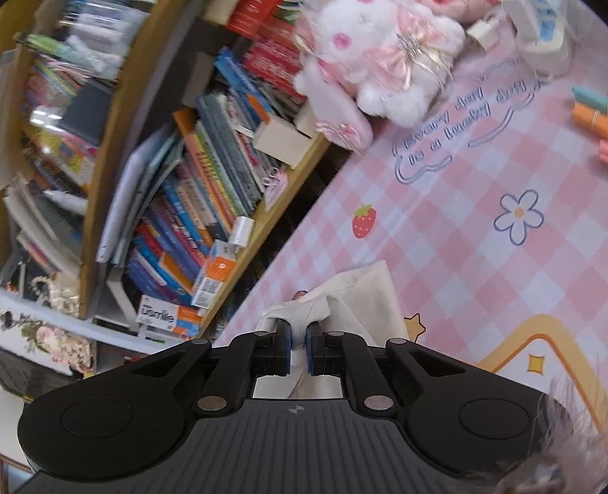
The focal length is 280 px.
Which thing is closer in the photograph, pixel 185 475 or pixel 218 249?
pixel 185 475

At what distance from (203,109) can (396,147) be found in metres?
0.286

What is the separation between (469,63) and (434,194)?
168mm

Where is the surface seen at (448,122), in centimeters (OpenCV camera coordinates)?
(15.4, -13.2, 23.4)

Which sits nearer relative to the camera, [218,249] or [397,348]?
[397,348]

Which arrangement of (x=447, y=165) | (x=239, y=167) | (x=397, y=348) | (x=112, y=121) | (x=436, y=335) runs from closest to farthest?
(x=397, y=348) < (x=436, y=335) < (x=447, y=165) < (x=112, y=121) < (x=239, y=167)

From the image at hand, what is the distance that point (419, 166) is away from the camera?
0.257 metres

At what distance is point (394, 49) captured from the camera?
8.47 inches

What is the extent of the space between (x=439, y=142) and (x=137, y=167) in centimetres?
36.5

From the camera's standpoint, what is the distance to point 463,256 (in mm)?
192

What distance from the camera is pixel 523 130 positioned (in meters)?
0.159

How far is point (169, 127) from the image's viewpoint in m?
0.410

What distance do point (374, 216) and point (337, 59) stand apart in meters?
0.173

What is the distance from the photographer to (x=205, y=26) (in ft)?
1.072

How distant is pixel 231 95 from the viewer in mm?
369

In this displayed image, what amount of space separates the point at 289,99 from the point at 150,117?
9.45 inches

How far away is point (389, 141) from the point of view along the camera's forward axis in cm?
30.5

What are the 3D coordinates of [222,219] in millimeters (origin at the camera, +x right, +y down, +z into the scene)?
(-133, -61, 511)

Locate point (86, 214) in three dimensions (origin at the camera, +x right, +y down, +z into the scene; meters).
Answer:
(-0.334, -0.061, 0.363)

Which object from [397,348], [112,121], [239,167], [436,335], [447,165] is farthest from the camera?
[239,167]

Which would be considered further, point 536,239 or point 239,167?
point 239,167

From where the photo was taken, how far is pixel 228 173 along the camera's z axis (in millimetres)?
453

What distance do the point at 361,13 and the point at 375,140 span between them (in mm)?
164
